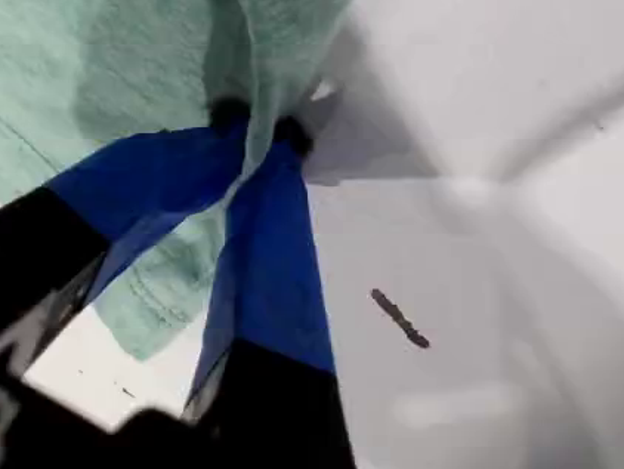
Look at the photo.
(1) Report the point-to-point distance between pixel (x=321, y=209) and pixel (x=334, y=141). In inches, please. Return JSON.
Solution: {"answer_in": 0.7}
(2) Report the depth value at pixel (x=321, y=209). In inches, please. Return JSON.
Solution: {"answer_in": 5.8}
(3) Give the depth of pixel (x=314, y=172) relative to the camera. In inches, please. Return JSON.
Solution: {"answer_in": 5.7}
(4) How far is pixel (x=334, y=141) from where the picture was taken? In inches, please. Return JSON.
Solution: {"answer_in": 5.4}
